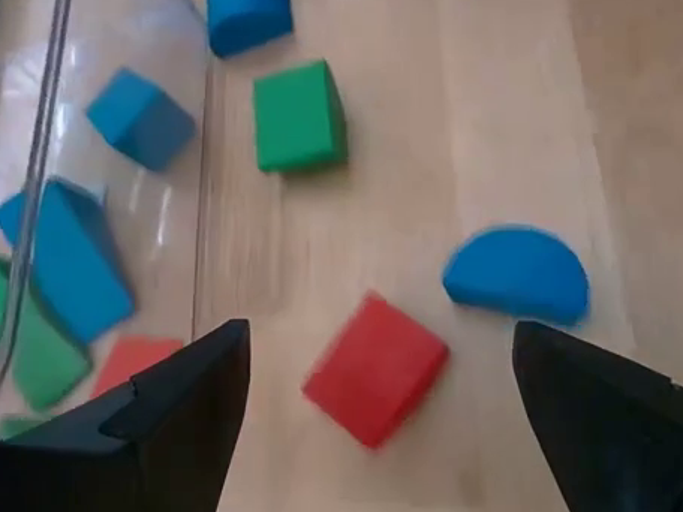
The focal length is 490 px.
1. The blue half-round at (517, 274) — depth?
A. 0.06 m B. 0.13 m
B. 0.13 m
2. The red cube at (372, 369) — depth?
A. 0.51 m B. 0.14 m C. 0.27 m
B. 0.14 m
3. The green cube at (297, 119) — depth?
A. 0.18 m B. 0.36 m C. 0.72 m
A. 0.18 m
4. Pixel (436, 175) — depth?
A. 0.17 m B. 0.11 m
A. 0.17 m
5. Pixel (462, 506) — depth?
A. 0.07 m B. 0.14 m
B. 0.14 m
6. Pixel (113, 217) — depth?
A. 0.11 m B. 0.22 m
B. 0.22 m
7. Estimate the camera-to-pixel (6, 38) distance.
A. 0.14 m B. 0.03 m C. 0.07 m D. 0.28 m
D. 0.28 m
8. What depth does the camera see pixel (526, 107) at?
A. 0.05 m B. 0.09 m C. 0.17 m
C. 0.17 m
